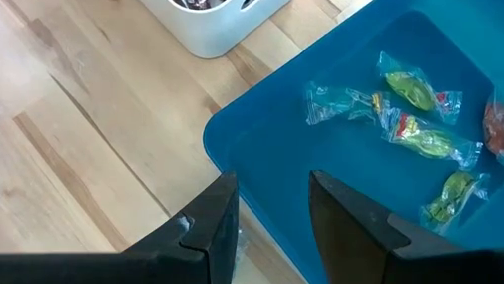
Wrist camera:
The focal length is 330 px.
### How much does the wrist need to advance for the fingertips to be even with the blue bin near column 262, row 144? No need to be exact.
0.15 meters

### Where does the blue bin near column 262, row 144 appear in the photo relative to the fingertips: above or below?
above

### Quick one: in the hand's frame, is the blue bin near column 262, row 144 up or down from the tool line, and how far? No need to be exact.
down 0.05 meters

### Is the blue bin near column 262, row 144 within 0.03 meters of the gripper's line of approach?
no

